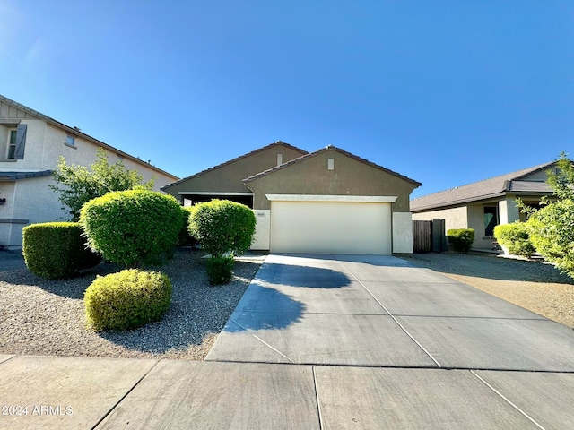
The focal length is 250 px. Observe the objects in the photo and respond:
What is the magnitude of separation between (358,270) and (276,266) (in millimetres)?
2763

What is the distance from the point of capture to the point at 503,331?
417 cm

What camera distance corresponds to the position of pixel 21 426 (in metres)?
2.09

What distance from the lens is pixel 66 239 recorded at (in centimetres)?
630

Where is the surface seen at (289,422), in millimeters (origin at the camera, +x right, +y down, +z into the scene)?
(20, 1853, 2191)

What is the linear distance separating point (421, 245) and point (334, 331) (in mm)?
12009

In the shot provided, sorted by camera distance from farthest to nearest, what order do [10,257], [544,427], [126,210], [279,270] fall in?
1. [10,257]
2. [279,270]
3. [126,210]
4. [544,427]

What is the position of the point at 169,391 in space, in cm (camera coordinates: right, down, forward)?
(-121, 183, 254)

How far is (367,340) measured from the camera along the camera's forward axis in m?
3.72

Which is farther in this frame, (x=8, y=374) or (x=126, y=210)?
(x=126, y=210)

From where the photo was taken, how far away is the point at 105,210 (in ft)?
17.9

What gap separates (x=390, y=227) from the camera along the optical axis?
39.1ft

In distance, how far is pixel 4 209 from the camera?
11359 millimetres

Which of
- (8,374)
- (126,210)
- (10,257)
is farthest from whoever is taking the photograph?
(10,257)

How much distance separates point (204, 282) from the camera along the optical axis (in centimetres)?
650

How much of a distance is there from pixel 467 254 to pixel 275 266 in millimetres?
11711

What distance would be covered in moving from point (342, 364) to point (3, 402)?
11.5ft

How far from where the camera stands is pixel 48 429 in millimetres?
2055

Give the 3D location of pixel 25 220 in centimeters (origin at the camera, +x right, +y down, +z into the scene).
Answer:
(-1213, 27, 1139)

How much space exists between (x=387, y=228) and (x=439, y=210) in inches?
397

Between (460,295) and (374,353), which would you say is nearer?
(374,353)

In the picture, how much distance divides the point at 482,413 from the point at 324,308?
2.82m

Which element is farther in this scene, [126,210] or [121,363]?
[126,210]
